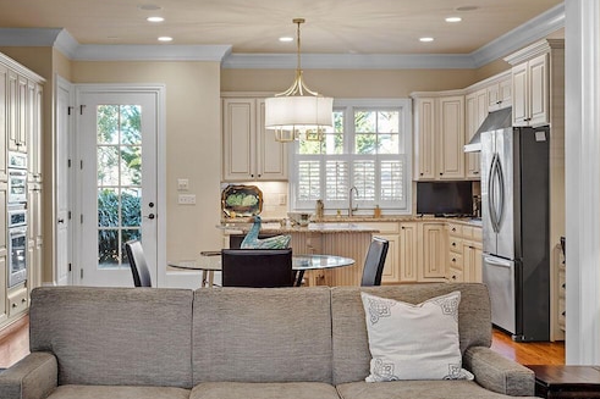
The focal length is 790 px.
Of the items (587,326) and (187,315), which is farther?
(587,326)

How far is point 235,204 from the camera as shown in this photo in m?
9.06

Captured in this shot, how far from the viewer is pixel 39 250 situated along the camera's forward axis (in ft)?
24.5

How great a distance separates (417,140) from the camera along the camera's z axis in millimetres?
9152

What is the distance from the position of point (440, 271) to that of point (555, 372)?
19.2 feet

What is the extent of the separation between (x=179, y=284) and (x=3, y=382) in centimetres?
571

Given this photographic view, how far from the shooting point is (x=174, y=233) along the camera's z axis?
8434 millimetres

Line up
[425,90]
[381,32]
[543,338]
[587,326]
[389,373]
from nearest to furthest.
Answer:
1. [389,373]
2. [587,326]
3. [543,338]
4. [381,32]
5. [425,90]

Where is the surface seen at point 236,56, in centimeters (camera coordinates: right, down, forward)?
(-72, -163, 897)

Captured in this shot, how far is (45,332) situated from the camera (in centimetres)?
332

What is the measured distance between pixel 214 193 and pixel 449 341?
5478 mm

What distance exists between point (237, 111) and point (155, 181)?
1.24 m

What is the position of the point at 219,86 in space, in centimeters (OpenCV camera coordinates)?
(-88, -123, 855)

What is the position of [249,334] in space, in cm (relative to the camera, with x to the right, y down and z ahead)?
(-21, 57, 333)

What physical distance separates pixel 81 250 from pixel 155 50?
229 cm

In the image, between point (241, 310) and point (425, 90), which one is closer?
point (241, 310)

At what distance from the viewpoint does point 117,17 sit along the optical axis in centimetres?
687

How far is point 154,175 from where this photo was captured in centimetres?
845

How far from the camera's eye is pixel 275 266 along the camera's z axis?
4.31 m

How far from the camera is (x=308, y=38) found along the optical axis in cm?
802

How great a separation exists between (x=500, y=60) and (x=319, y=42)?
1.92 m

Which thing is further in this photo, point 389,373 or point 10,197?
point 10,197

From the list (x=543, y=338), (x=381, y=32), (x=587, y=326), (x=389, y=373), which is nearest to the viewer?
(x=389, y=373)
